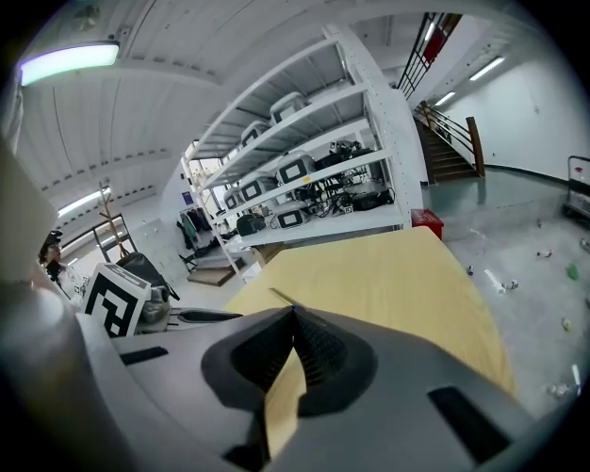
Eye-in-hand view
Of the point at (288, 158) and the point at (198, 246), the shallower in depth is the point at (288, 158).
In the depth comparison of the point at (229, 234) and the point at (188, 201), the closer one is the point at (188, 201).
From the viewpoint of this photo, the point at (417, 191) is ninety-six centimetres away.
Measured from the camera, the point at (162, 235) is three hundred fourteen centimetres away.
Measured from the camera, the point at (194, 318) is sixteen centimetres away.
